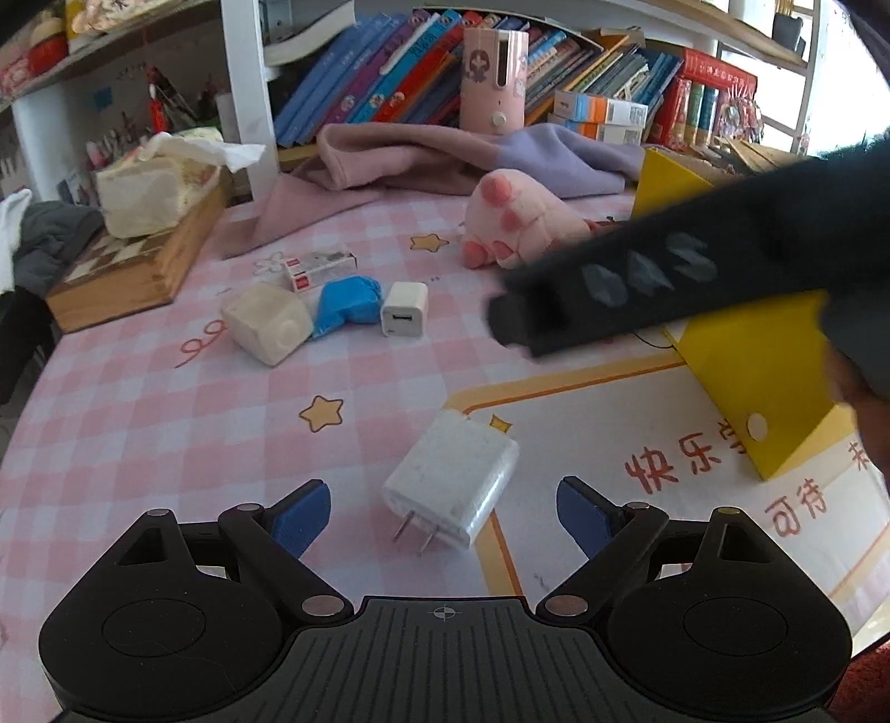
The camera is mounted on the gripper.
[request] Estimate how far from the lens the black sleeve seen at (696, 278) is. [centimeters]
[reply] approximately 4.9 cm
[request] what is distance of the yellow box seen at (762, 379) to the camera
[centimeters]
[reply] approximately 18.9 cm
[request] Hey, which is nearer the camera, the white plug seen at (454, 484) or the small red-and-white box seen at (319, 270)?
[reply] the white plug
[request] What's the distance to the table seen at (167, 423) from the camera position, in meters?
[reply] approximately 0.217 m
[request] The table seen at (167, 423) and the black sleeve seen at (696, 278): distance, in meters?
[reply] approximately 0.271 m
